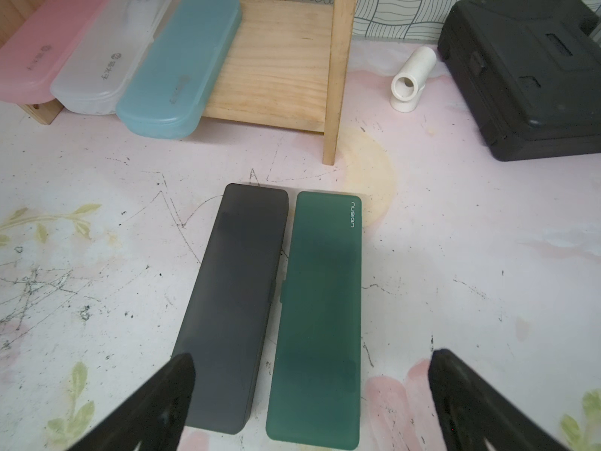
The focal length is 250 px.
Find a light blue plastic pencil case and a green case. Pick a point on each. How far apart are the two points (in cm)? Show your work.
Light blue plastic pencil case: pixel (163, 100), depth ~ 24.0 cm
Green case: pixel (314, 409), depth ~ 18.6 cm
Difference across the image ~ 27.5 cm
Depth difference = 24.0 - 18.6 = 5.4 cm
Straight-line distance = sqrt(difference across the image**2 + depth difference**2) = sqrt(27.5**2 + 5.4**2) = 28.0 cm
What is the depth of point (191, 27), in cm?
29.2
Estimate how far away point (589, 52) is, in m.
0.308
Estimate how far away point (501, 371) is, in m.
0.220
